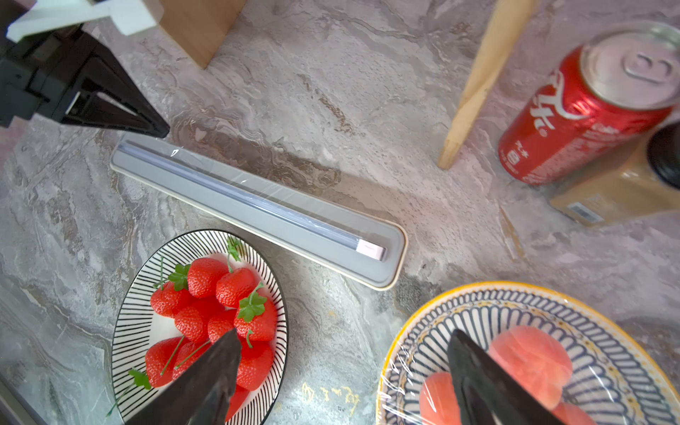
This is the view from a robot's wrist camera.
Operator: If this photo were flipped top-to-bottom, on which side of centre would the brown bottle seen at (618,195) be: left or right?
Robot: Right
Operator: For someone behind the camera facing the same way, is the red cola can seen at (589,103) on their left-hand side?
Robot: No
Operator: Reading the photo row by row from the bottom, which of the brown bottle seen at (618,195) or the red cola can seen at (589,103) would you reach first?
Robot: The brown bottle
